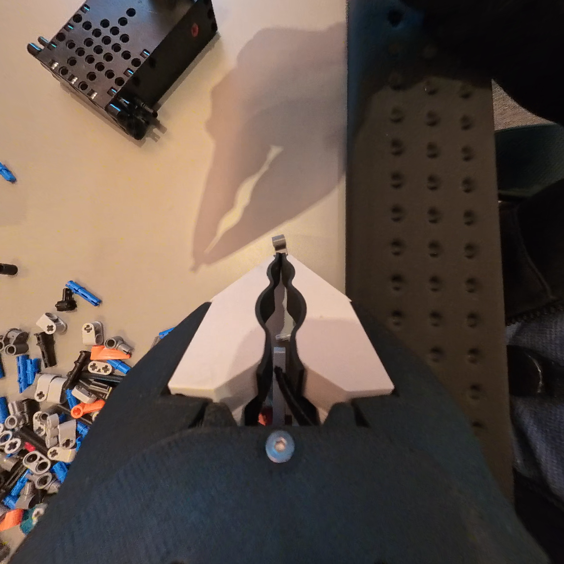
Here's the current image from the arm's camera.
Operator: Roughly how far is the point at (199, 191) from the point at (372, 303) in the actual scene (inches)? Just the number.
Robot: 5.5
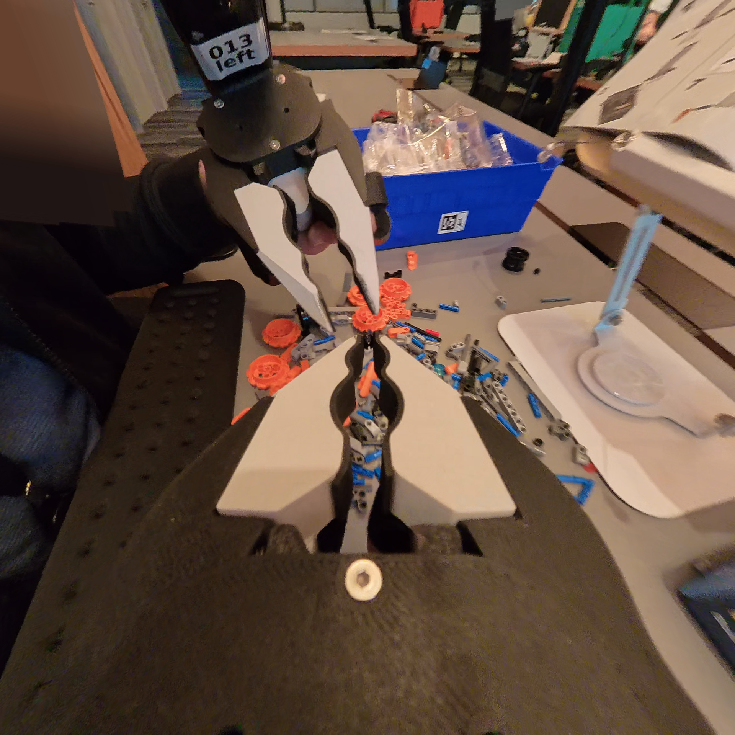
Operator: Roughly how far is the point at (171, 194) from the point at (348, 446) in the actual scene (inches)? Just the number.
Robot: 13.0
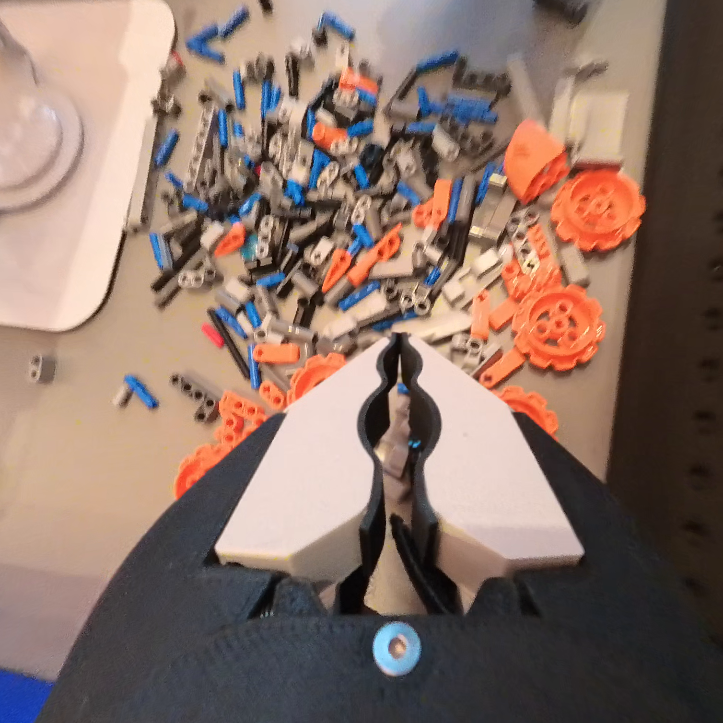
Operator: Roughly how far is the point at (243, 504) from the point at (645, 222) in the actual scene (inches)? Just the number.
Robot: 8.1
